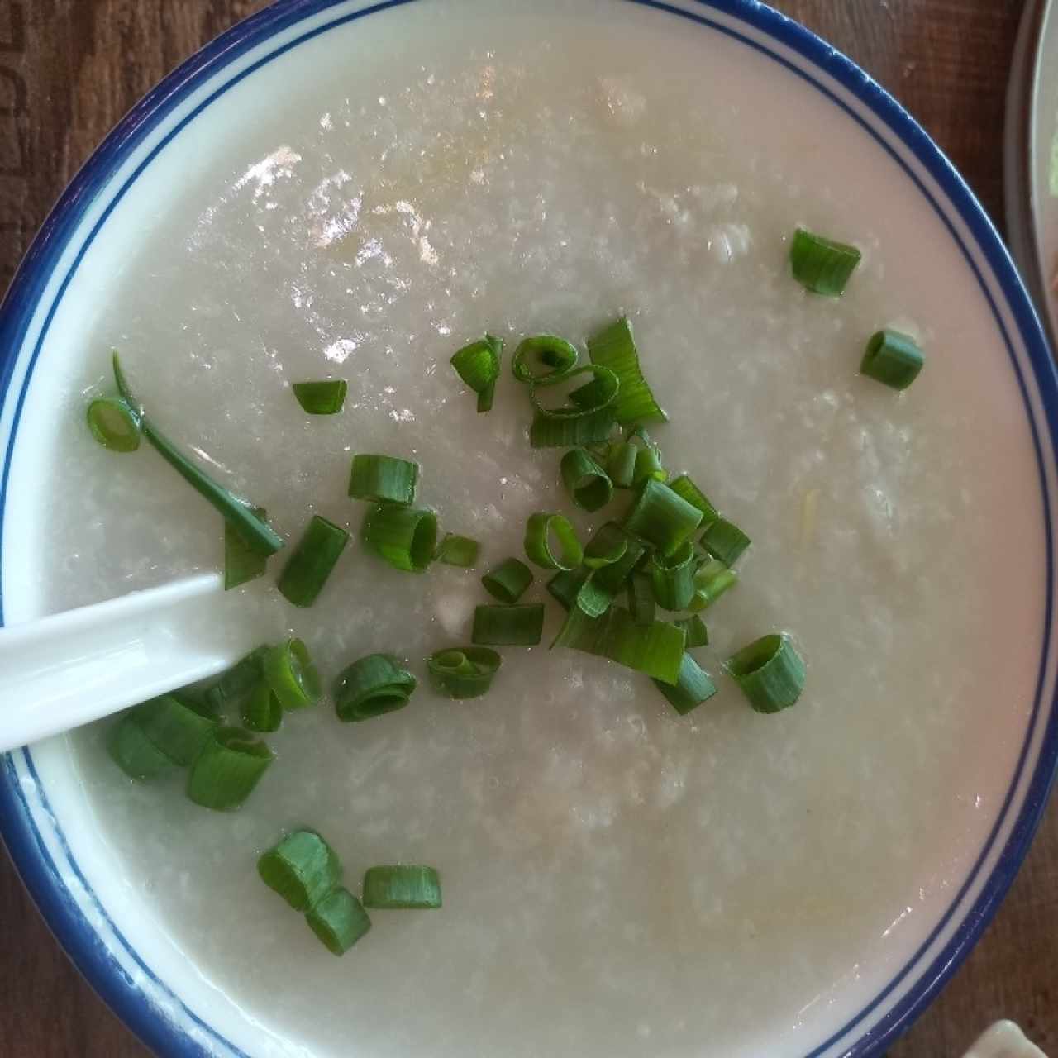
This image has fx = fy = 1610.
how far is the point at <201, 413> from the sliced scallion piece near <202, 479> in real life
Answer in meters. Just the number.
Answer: 0.012
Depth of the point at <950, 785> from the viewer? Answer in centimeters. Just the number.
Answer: 26.8
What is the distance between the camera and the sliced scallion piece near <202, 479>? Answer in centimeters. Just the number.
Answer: 24.5
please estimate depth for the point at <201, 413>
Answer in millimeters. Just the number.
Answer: 250
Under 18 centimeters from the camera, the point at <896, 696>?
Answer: No
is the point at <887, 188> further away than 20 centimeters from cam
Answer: Yes
